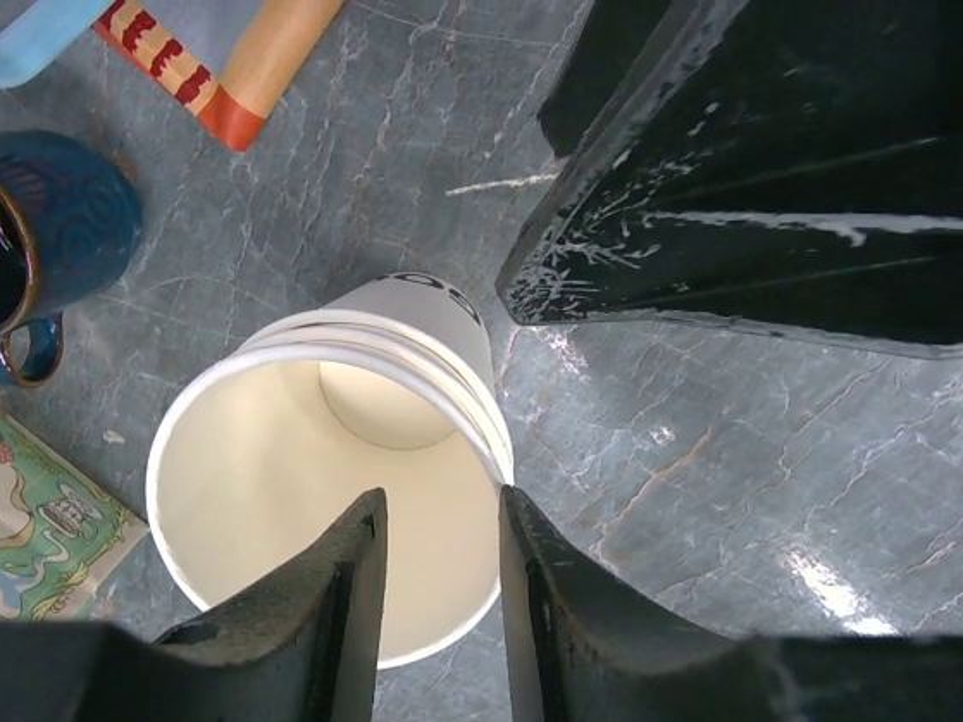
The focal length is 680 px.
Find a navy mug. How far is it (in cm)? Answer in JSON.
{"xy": [47, 236], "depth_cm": 21.5}
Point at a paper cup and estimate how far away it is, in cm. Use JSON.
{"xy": [364, 392], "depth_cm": 25.1}
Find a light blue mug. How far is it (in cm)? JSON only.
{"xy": [0, 64], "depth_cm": 19.6}
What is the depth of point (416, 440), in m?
0.260
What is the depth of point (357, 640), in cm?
10.2
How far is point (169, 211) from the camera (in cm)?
28.0
